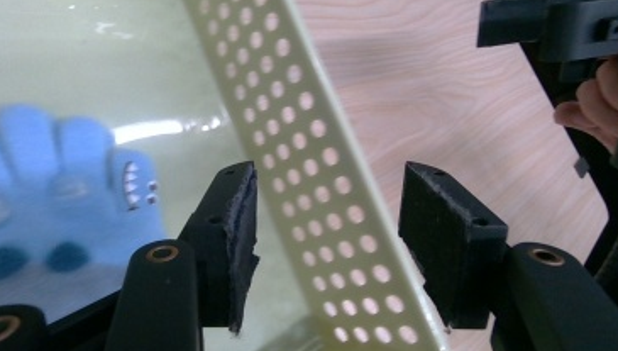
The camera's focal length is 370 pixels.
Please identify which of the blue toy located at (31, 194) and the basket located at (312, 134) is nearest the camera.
The blue toy.
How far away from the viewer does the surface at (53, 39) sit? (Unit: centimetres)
Roughly 18.7 centimetres.
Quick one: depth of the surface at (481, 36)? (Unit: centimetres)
Roughly 19.7 centimetres.
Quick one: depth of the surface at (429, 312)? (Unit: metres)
Roughly 0.163 metres.
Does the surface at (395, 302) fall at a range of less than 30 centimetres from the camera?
Yes.
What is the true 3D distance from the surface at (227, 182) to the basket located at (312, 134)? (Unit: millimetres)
Roughly 97 millimetres.
